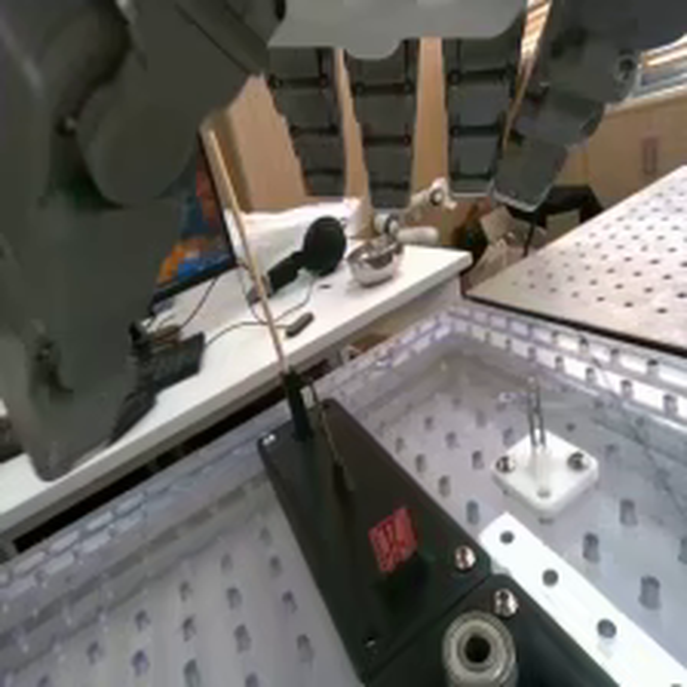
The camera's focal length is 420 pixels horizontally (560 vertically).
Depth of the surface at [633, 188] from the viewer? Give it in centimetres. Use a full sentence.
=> The camera sees the surface at [633, 188] at a depth of 234.9 centimetres.
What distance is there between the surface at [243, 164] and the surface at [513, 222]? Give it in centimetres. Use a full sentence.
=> The distance from the surface at [243, 164] to the surface at [513, 222] is 166.5 centimetres.
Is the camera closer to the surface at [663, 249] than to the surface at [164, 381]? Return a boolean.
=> True
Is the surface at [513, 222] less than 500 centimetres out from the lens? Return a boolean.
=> True
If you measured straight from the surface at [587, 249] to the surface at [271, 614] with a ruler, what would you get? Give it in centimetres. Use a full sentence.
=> From the surface at [587, 249] to the surface at [271, 614] it is 42.4 centimetres.
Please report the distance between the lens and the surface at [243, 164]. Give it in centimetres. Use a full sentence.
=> The camera sees the surface at [243, 164] at a depth of 237.1 centimetres.
